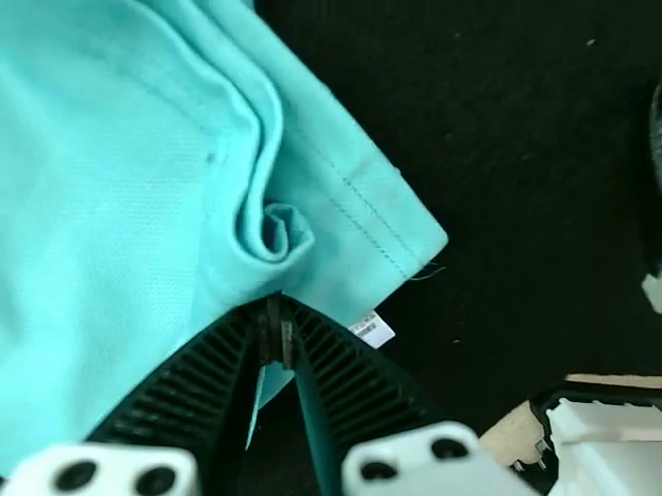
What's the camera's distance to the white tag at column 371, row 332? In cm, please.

~16.7 cm

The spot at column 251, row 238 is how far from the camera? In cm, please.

~12.6 cm

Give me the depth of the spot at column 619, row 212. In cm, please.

~15.9 cm

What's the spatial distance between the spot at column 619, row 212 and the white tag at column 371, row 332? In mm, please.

~93 mm

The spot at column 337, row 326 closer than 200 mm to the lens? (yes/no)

yes

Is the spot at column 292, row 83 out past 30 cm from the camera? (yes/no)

no

